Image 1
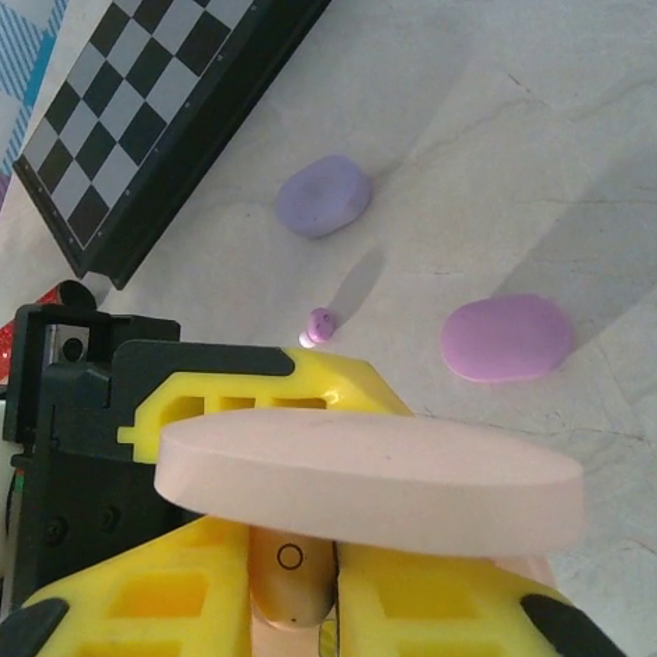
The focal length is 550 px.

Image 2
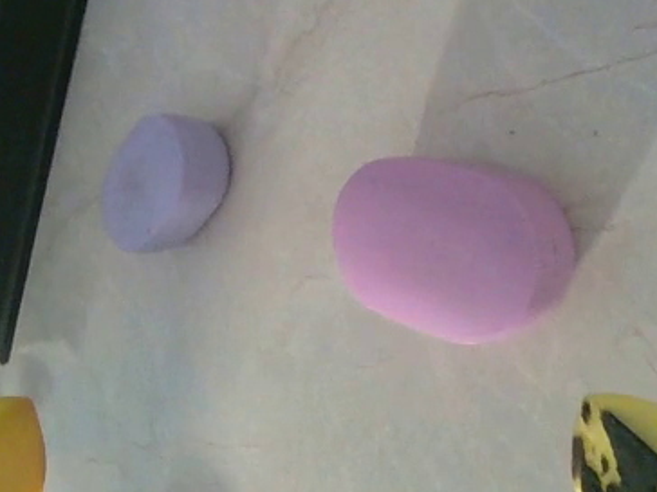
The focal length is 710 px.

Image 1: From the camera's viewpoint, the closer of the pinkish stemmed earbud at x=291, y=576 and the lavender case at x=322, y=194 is the pinkish stemmed earbud.
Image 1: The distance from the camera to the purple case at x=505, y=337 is 261 millimeters.
